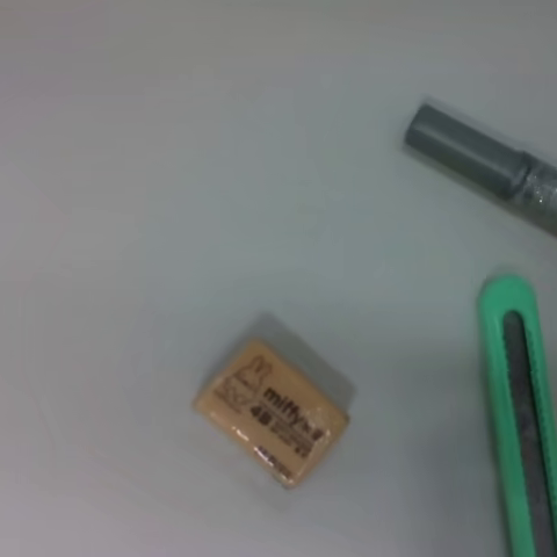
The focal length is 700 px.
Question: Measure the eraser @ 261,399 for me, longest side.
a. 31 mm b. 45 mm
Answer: a

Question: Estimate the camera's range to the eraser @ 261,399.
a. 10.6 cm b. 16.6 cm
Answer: b

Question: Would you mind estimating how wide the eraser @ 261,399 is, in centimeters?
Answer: 2.1 cm

